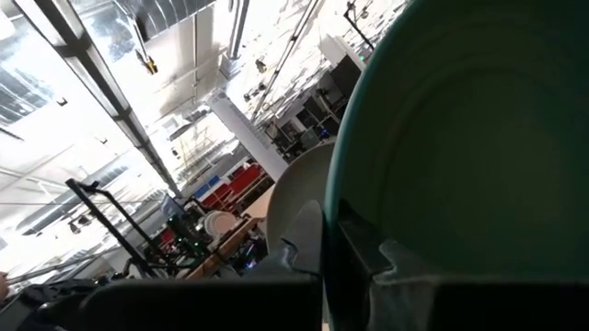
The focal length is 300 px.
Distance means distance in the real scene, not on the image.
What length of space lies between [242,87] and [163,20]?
243.2 cm

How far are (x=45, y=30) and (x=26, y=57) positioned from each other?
0.831 m

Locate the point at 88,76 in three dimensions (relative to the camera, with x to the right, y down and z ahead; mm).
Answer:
(-1431, -616, 2078)

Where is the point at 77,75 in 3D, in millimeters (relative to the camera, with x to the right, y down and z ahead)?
(-1482, -612, 2042)

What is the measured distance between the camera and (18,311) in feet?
1.469

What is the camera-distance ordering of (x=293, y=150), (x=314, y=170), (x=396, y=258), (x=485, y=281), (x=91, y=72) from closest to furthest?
(x=485, y=281) < (x=396, y=258) < (x=314, y=170) < (x=91, y=72) < (x=293, y=150)

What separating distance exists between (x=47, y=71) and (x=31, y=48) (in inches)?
10.19

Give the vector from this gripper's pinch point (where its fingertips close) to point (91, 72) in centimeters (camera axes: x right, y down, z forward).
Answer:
(-140.9, -66.1, 195.0)

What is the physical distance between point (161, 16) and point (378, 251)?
10.520ft

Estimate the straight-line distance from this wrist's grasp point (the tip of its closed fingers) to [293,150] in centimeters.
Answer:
507.1

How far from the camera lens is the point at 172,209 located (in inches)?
132.92

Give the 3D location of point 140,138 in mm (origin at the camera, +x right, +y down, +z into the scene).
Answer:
(-1806, -313, 3524)

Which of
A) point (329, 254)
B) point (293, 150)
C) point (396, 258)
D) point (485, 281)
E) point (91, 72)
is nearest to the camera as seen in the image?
point (485, 281)

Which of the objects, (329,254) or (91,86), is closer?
(329,254)

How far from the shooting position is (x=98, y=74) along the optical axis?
6.963 feet

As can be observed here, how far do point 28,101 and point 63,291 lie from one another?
268.5 cm

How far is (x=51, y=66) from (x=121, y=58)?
23.40 inches

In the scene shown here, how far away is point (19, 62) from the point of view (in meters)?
2.144

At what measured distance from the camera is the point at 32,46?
84.07 inches

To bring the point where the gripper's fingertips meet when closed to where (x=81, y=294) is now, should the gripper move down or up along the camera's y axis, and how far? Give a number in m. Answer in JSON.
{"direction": "down", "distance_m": 0.220}

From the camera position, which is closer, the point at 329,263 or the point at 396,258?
the point at 396,258

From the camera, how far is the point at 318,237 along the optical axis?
0.077m

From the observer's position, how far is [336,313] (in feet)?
0.278

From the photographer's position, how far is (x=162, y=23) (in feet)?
9.113

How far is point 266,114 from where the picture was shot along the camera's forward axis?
5.270 meters

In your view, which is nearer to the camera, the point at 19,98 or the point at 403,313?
the point at 403,313

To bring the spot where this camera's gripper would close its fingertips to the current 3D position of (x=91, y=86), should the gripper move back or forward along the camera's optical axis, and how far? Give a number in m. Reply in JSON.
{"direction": "forward", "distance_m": 2.101}
